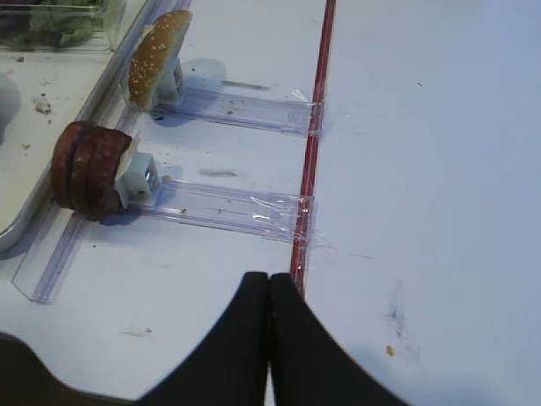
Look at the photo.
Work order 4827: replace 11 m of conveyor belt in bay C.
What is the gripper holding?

The gripper doesn't appear to be holding anything.

If I drew a straight line from the tray @ <18, 213> to pixel <5, 145>, how long would it be? (in cm) Digits only.

9.4

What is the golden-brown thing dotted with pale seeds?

a sesame bun

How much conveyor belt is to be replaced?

11 m

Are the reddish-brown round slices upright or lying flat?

upright

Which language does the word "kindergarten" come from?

German

